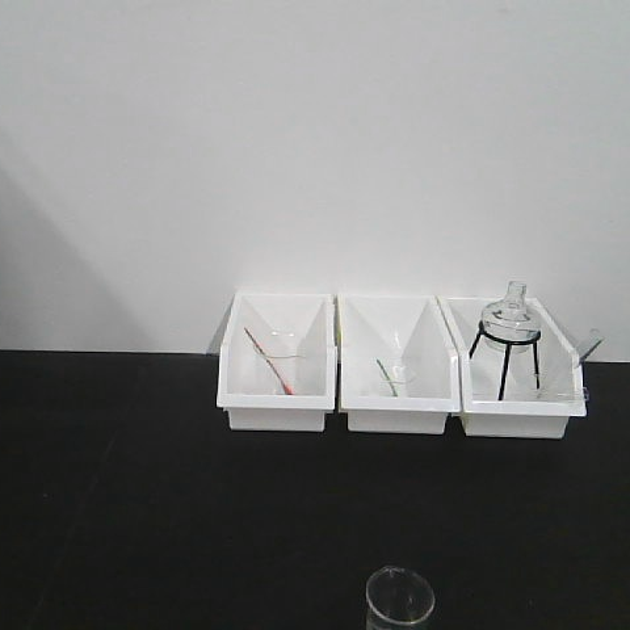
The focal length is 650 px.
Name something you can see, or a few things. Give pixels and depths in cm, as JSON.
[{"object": "small beaker in middle bin", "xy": [391, 385], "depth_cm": 96.7}, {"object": "round-bottom glass flask", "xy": [507, 323], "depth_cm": 92.0}, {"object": "black wire tripod stand", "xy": [534, 340], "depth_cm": 94.5}, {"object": "glass beaker in left bin", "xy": [278, 351], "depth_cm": 104.3}]
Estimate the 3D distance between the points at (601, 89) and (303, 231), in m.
0.460
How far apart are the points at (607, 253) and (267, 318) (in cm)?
53.4
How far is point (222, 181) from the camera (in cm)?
96.1
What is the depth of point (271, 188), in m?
0.960
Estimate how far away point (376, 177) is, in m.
0.948
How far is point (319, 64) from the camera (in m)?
0.887
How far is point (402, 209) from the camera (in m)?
0.962
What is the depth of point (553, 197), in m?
0.958
